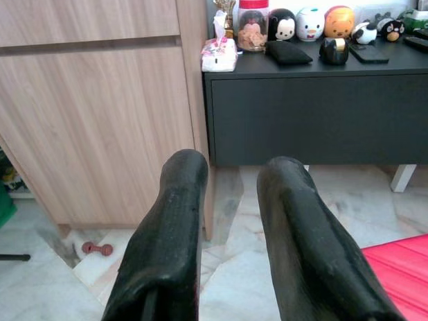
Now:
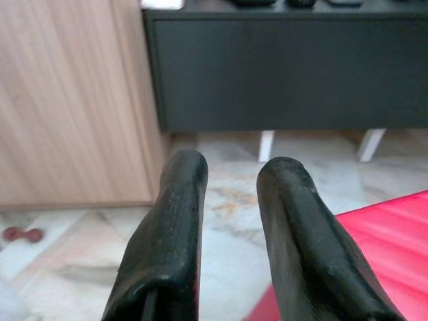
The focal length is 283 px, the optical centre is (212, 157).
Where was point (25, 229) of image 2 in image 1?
[98, 244]
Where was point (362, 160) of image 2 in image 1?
[396, 191]
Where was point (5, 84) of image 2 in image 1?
[101, 134]
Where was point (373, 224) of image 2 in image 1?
[390, 256]
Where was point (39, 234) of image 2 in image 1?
[110, 249]
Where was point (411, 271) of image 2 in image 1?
[419, 294]
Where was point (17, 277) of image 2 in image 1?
[95, 284]
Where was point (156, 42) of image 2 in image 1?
[211, 96]
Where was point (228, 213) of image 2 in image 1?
hidden
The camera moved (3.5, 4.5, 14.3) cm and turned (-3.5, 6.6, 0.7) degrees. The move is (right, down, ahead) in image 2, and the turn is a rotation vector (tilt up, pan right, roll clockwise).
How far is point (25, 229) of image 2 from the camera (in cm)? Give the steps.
Same point in image 1: (98, 244)
Lens distortion: small
With the camera's turn undone = (98, 244) rotated by (3.5, -6.6, -0.7) degrees = (62, 231)
Disparity in x = 62 - 25 = 37 px
Pixels from centre = 62 - 212 = -150 px
Depth = (focal length * move right - pixels from centre * move ahead) / disparity = (283 * 3.5 - (-150) * 14.3) / 37 = (990.5 - (-2145)) / 37 = 3135.5 / 37 = 84.7 cm
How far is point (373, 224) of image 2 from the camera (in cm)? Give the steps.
Same point in image 1: (390, 256)
Lens distortion: small
With the camera's turn undone = (390, 256) rotated by (3.5, -6.6, -0.7) degrees = (346, 230)
Disparity in x = 346 - 373 = -27 px
Pixels from centre = 346 - 212 = 134 px
Depth = (focal length * move right - pixels from centre * move ahead) / disparity = (283 * 3.5 - 134 * 14.3) / (-27) = (990.5 - 1916.2) / (-27) = -925.7 / (-27) = 34.3 cm
